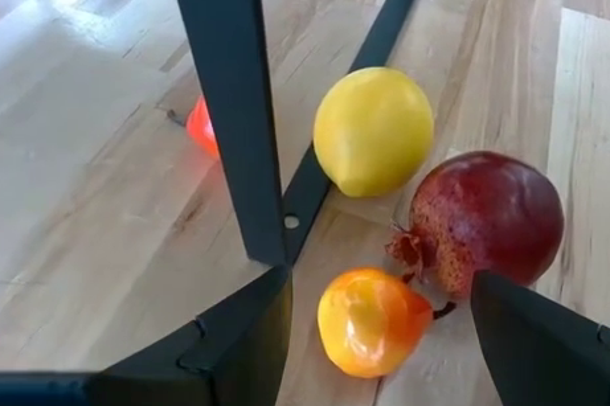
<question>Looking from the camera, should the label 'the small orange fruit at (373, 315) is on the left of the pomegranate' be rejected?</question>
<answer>no</answer>
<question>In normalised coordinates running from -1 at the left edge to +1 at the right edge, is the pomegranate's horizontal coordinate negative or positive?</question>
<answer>positive</answer>
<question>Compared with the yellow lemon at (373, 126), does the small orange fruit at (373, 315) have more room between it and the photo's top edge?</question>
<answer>yes</answer>
